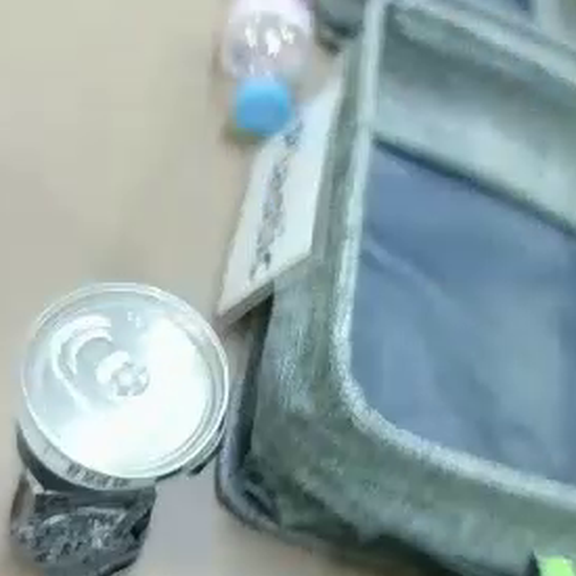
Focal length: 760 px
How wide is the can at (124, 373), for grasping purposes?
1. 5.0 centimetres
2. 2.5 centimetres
1

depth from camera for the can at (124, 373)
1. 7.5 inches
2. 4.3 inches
1

